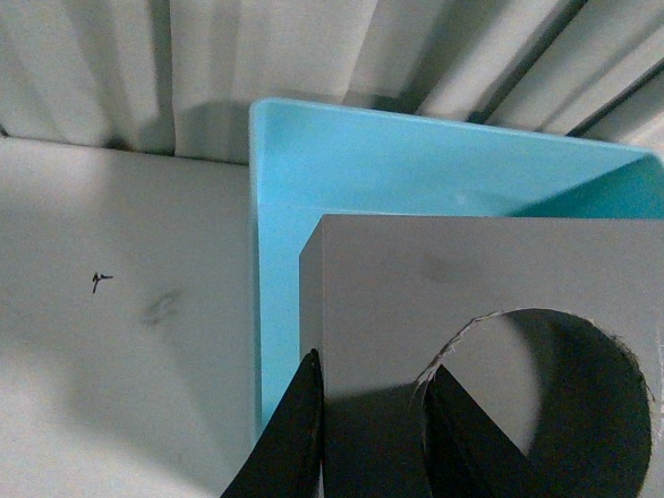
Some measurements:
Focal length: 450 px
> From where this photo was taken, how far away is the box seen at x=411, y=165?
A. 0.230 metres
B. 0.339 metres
B. 0.339 metres
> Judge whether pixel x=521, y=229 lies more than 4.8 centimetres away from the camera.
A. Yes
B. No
A. Yes
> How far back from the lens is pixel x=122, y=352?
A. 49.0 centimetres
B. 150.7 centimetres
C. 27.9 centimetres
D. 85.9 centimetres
C. 27.9 centimetres
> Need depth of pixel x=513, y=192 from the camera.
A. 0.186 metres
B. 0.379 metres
B. 0.379 metres
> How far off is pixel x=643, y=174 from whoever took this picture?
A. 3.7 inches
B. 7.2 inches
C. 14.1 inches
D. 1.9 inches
C. 14.1 inches
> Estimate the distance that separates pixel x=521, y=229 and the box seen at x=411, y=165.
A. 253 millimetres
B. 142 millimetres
A. 253 millimetres
